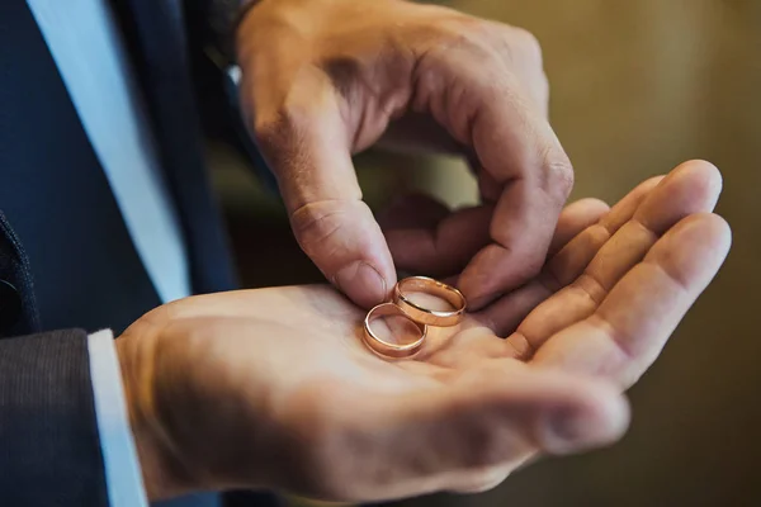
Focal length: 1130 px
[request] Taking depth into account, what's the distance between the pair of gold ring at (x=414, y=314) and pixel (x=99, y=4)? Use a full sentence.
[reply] Pixel (x=99, y=4) lies at a distance from the pair of gold ring at (x=414, y=314) of about 0.133 metres.
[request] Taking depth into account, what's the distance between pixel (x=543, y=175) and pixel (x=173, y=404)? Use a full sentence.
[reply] Pixel (x=173, y=404) lies at a distance from pixel (x=543, y=175) of about 0.134 metres.
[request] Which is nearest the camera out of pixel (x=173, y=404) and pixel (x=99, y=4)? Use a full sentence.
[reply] Of the two, pixel (x=173, y=404) and pixel (x=99, y=4), the one nearest the camera is pixel (x=173, y=404).
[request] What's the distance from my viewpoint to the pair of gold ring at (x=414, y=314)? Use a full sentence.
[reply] Seen from the camera, the pair of gold ring at (x=414, y=314) lies at a depth of 0.320 metres.
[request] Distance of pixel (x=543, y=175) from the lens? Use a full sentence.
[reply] Pixel (x=543, y=175) has a depth from the camera of 0.329 metres.
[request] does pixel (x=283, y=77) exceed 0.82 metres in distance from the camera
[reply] No.
